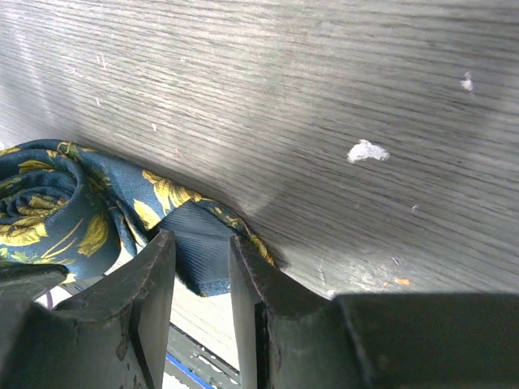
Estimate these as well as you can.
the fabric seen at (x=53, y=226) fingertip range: 7 centimeters.
